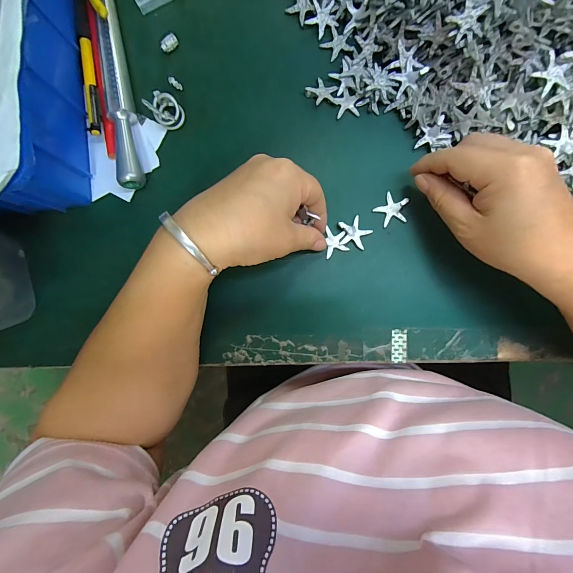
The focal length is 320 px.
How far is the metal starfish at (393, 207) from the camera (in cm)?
27.0
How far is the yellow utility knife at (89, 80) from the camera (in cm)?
26.6
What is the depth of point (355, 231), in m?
0.266
